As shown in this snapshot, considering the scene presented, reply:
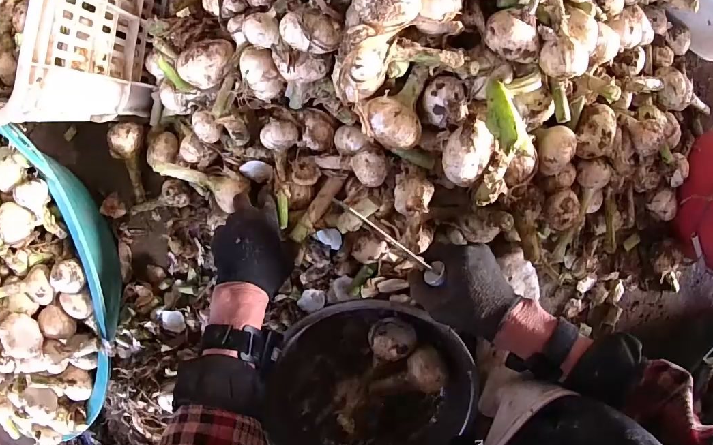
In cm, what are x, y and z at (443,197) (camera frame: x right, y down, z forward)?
(10.5, -2.9, 49.8)

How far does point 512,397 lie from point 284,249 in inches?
11.43

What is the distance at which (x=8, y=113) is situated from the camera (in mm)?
268

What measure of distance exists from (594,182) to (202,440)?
1.571 ft

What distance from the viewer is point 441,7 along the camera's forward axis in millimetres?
316

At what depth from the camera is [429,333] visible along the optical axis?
21.13 inches

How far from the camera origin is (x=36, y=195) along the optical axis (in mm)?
392

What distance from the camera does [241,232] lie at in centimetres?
43.0

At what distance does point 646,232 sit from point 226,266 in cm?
60.8

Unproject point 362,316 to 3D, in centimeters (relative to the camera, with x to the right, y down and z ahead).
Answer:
(1.0, 12.8, 55.9)

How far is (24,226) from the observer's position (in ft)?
1.314

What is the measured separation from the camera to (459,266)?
1.260ft

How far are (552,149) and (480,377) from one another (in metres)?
0.284

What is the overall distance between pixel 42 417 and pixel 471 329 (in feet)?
1.806

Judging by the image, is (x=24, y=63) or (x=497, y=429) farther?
(x=497, y=429)

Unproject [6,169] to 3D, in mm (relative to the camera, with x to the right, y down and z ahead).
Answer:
(-430, -51, 385)

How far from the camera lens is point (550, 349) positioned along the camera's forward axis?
334 mm

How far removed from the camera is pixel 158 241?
1.886 ft

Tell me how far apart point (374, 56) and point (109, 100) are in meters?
0.329

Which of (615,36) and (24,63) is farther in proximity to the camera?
(615,36)
